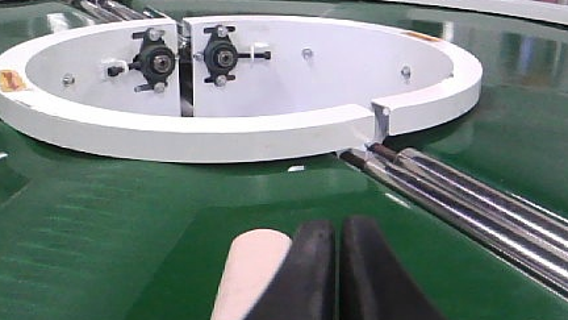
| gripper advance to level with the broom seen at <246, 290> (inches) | 7.1 |
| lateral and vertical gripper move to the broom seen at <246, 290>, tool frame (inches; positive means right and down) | (-1.7, 5.6) |
